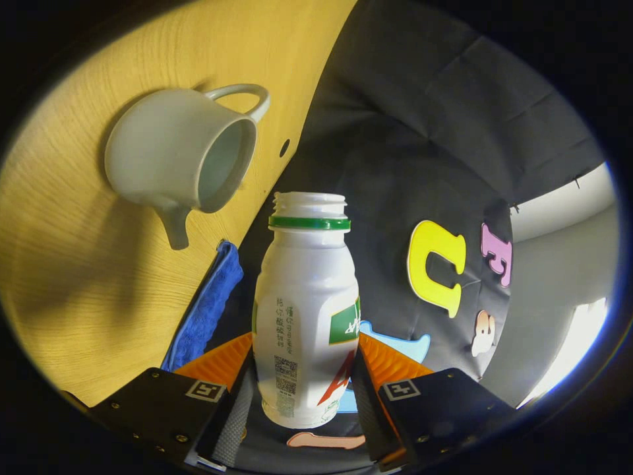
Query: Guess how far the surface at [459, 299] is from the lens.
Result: About 585 millimeters.
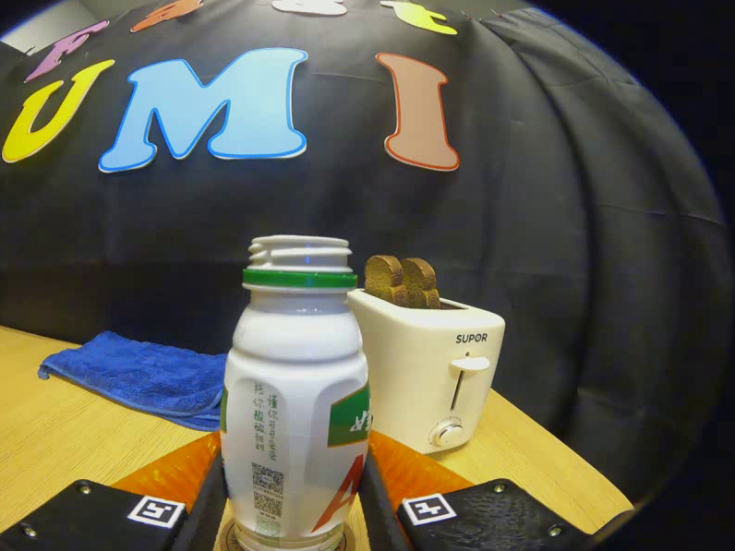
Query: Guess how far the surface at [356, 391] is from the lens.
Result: About 84 millimeters.
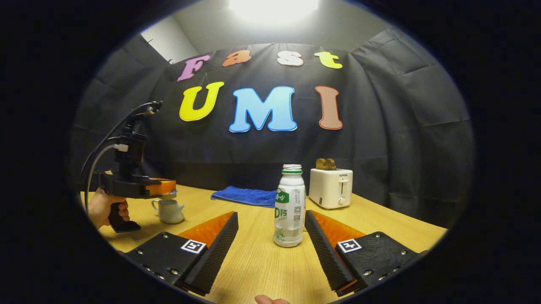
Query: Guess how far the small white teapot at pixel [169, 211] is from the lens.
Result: About 258 millimeters.
